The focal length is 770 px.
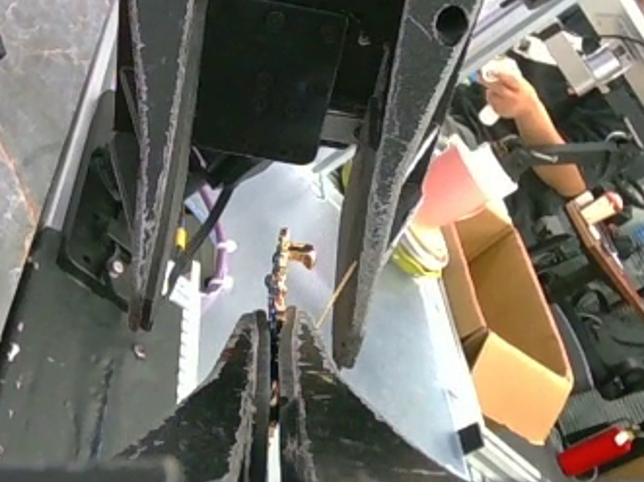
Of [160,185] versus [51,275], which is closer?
[160,185]

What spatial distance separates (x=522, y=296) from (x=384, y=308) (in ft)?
1.461

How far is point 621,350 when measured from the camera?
164.36 inches

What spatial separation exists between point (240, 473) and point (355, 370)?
635mm

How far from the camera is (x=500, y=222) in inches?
52.51

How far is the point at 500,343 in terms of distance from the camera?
1016 millimetres

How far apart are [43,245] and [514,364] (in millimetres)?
739

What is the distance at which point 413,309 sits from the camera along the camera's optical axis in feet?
3.029

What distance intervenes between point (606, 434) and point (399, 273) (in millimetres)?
3791

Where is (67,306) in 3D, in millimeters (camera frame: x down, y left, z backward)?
(37, 147, -431)

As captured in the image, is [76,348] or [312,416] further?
[76,348]

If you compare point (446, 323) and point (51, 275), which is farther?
point (446, 323)

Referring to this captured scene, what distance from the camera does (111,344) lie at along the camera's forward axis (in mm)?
443

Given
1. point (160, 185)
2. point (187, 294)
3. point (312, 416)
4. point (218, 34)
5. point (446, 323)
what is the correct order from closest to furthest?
point (312, 416) < point (160, 185) < point (218, 34) < point (187, 294) < point (446, 323)

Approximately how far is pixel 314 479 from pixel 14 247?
0.393 metres

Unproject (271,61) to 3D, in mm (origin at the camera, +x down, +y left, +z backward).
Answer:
(-49, 14, -207)

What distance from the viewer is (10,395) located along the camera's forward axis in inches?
14.39

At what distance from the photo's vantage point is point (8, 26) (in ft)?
1.750

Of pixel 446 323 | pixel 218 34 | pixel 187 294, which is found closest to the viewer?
pixel 218 34

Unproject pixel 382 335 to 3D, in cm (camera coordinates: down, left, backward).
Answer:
(9.8, -6.2, -79.8)

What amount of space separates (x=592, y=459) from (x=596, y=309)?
84.8cm

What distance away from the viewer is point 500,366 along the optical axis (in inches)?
40.21

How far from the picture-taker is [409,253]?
0.917 metres
